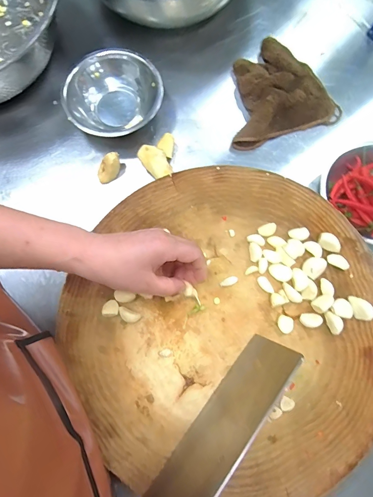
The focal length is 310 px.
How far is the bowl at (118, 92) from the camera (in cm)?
52.7
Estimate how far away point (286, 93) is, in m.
0.528
